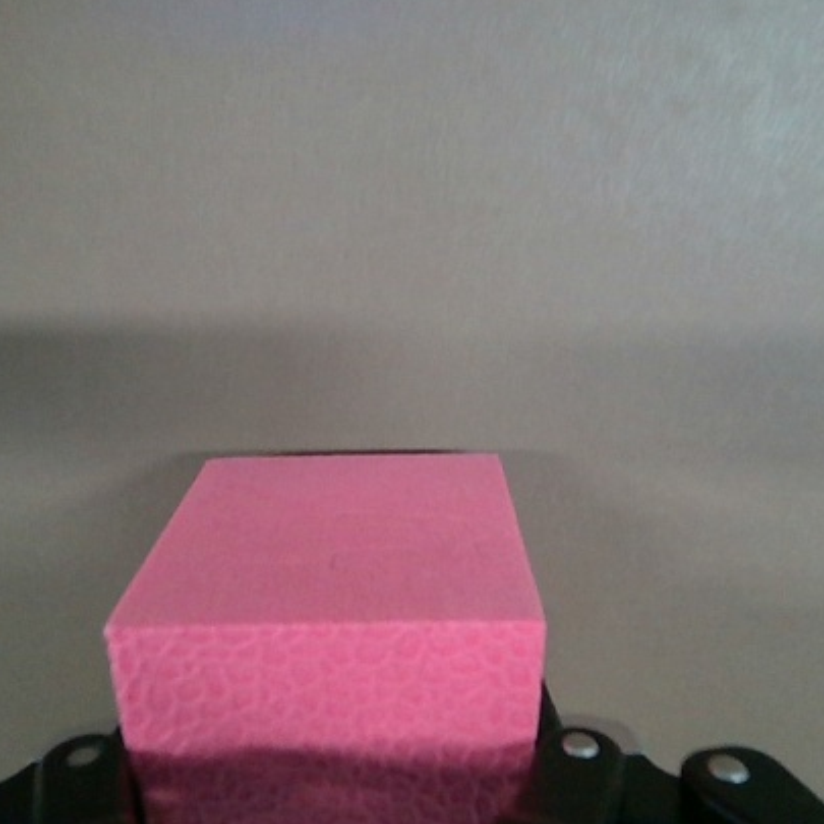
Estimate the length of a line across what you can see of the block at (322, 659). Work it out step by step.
Real size ≈ 5.8 cm
Edge pixels: (110, 659), (542, 659)
Size in pixels = 542 − 110 = 432 px
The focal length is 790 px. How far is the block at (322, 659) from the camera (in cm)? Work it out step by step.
Depth = focal length × real size ÷ size in pixels = 790 × 5.8 ÷ 432 = 10.6 cm
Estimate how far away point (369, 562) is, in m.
0.12
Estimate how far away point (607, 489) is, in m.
0.18
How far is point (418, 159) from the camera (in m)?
0.17
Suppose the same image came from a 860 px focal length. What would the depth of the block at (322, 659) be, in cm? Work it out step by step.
Depth = focal length × real size ÷ size in pixels = 860 × 5.8 ÷ 432 = 11.5 cm
